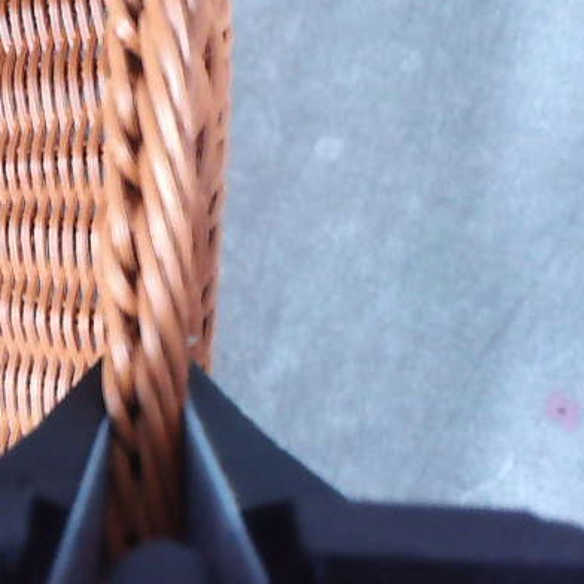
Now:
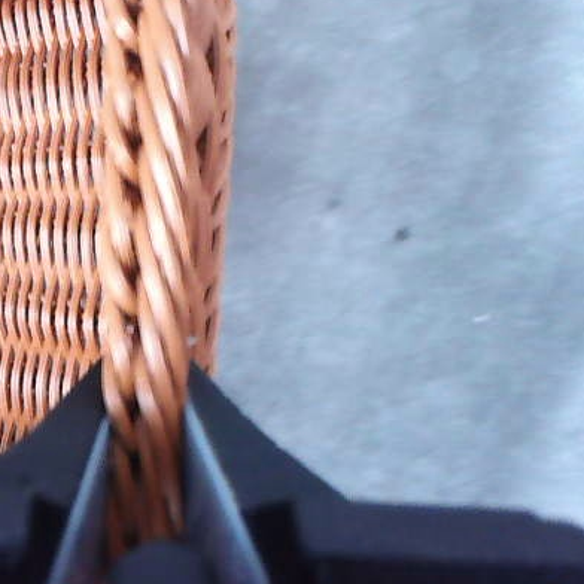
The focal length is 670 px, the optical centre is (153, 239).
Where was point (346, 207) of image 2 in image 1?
hidden
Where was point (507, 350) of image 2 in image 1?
[229, 332]
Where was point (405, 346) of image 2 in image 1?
hidden
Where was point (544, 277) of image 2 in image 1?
[250, 275]
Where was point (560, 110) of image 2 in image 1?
[254, 155]
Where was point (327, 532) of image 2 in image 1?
on the gripper
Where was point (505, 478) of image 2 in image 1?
hidden
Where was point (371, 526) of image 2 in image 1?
on the gripper
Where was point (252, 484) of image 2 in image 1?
on the gripper
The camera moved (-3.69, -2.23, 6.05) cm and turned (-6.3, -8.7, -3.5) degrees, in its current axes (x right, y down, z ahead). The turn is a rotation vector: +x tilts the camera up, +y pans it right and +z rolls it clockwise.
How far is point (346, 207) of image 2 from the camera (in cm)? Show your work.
Match in image 1: hidden, so can't triangulate
Estimated depth ≈ 22.7 cm
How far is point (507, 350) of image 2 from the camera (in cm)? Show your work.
Match in image 1: (229, 332)
Lens distortion: small
With the camera's turn undone = (229, 332) rotated by (6.3, 8.7, 3.5) degrees = (330, 267)
Disparity in x = 330 − 507 = -177 px
Pixels from centre = 330 − 153 = 177 px
Depth = (focal length × move right − pixels from centre × move ahead) / disparity = (670 × (-3.69) − 177 × 6.05) / (-177) = (-2472.3 − 1070.85) / (-177) = -3543.15 / (-177) = 20.0 cm
